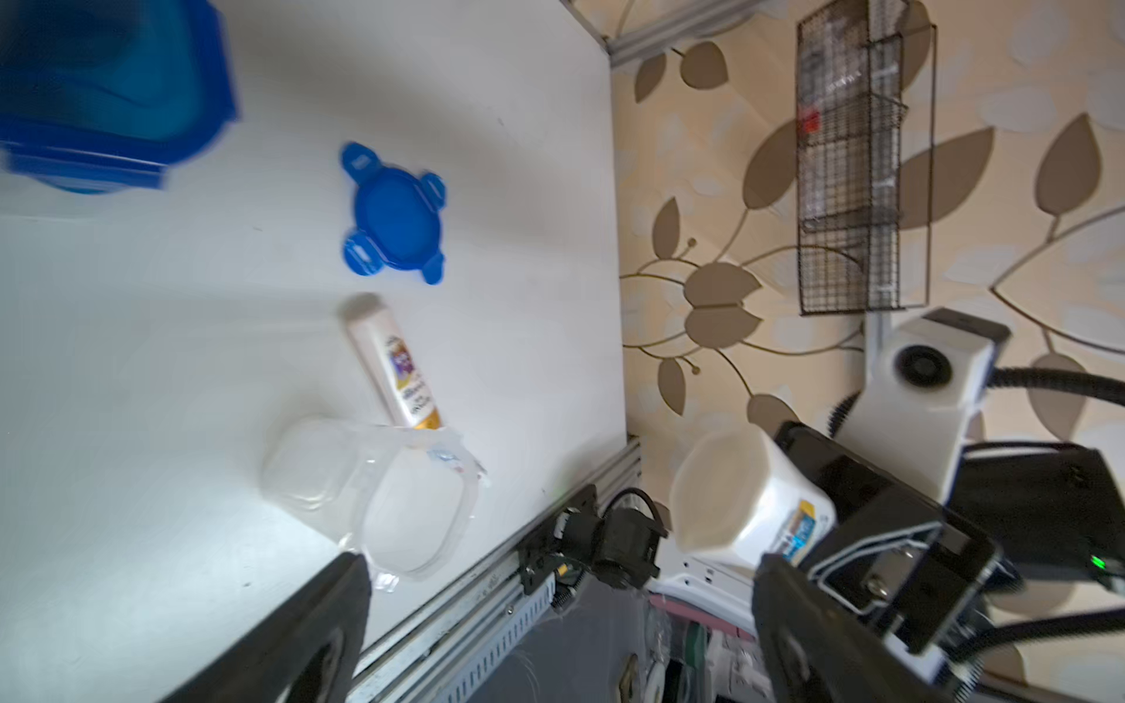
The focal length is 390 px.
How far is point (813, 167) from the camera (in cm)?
58.4
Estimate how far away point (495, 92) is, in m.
0.47
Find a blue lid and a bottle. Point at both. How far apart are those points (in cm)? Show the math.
Blue lid: pixel (396, 240), depth ≈ 35.5 cm
Bottle: pixel (372, 330), depth ≈ 32.5 cm
Difference in the image plane ≈ 7.8 cm
Depth difference = 35.5 − 32.5 = 3.0 cm
Distance = √(difference in the image plane² + depth difference²) = √(7.8² + 3.0²) = 8.4 cm
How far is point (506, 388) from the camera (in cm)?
48.6
